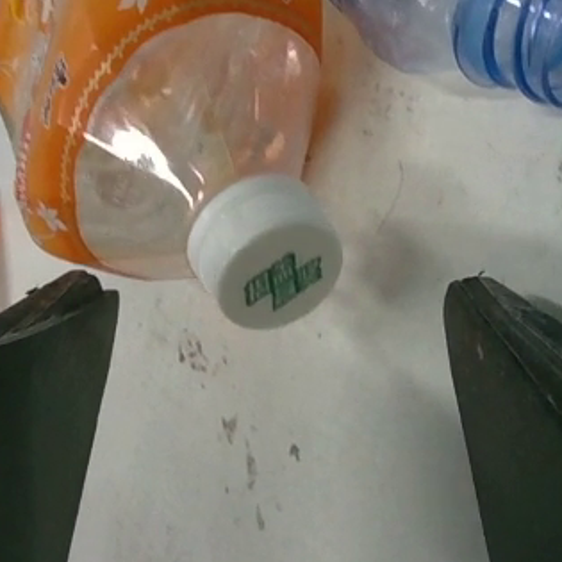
Q: Find the true width of the white cap. I need it in cm. Roughly is fine. Spell it out.
A: three centimetres
